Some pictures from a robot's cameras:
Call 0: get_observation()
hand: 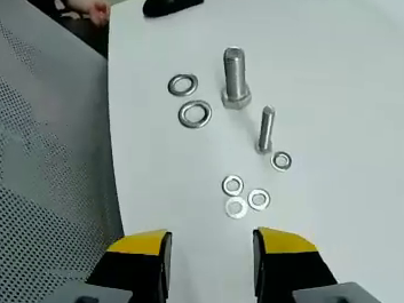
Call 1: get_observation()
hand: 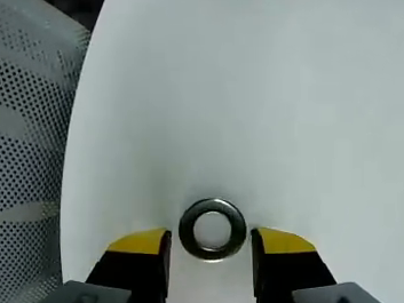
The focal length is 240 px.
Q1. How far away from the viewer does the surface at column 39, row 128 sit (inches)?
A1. That's 5.4 inches.

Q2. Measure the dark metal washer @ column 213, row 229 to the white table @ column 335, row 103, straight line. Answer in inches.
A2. Around 4.2 inches.

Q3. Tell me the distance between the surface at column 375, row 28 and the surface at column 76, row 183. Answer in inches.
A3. Roughly 9.9 inches.

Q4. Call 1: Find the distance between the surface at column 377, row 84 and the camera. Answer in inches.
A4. Roughly 5.3 inches from the viewpoint.

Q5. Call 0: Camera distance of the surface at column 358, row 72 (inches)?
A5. Depth: 9.8 inches.

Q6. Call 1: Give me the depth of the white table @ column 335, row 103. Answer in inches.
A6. About 5.3 inches from the camera.

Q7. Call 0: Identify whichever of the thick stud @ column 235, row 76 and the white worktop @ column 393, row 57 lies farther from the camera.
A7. The more distant is the white worktop.

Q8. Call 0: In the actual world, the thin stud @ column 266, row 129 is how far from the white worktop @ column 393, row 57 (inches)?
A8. It's about 10.4 inches.

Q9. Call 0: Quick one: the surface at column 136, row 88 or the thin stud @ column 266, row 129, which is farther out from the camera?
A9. The surface at column 136, row 88, it's more distant.

